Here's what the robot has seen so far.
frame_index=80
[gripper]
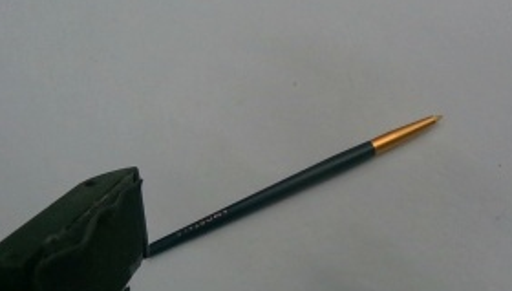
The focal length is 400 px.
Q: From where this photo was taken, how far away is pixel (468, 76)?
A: About 8.0 in.
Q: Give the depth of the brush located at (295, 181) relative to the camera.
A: About 7.1 in.
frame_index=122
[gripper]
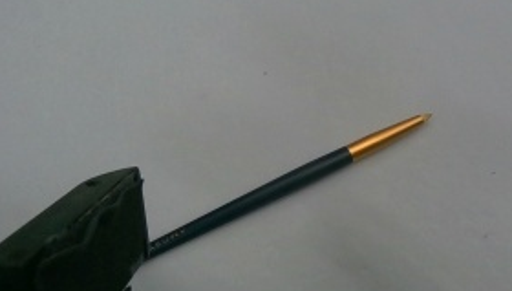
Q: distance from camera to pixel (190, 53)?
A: About 7.7 in.
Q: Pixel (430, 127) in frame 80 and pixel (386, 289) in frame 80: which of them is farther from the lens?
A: Pixel (430, 127) in frame 80.
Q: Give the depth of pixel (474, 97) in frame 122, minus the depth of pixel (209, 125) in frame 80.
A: -1.4 in.
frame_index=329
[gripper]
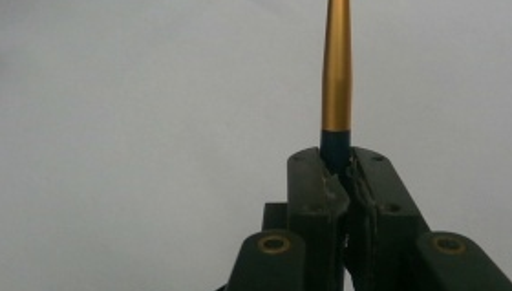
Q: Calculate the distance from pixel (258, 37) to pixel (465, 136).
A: About 5.5 in.
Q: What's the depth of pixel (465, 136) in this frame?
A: About 7.7 in.
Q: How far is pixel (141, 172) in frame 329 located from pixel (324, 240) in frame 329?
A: About 7.1 in.
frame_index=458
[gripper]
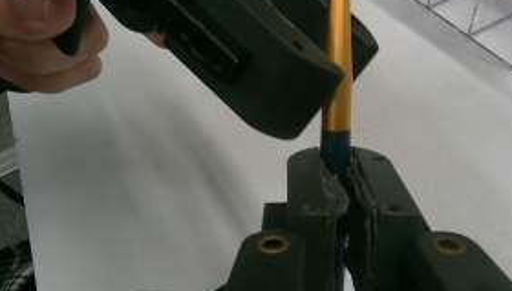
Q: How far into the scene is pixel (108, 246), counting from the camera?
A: About 8.6 in.
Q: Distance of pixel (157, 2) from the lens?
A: About 3.8 in.
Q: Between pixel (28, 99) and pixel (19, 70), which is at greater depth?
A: Pixel (28, 99).
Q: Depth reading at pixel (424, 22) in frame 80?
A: About 8.8 in.
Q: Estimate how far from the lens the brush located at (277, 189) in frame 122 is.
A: About 6.4 in.
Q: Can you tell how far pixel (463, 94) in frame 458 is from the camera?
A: About 9.2 in.
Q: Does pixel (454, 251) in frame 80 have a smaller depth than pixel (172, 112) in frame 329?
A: Yes.
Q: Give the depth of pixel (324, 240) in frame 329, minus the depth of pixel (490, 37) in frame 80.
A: -5.6 in.
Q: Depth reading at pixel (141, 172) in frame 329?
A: About 9.3 in.
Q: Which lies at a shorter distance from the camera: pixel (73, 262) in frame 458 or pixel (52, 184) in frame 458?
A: Pixel (73, 262) in frame 458.
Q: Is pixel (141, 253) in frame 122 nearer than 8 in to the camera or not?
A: Yes.
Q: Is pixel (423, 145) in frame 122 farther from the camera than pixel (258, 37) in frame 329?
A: No.
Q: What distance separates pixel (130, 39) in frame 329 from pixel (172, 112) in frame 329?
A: About 2.9 in.
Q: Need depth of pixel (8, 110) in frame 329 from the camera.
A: About 11.3 in.
